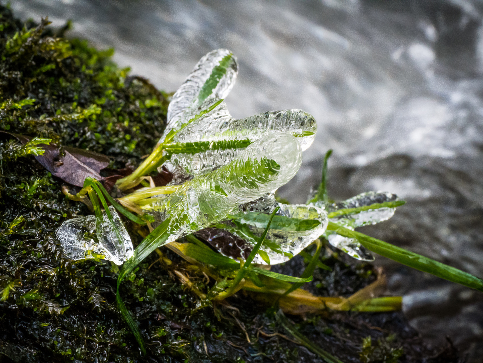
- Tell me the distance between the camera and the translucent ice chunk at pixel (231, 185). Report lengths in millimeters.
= 131
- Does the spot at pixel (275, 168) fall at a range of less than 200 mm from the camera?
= Yes
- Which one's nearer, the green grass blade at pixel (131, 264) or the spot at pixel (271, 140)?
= spot at pixel (271, 140)
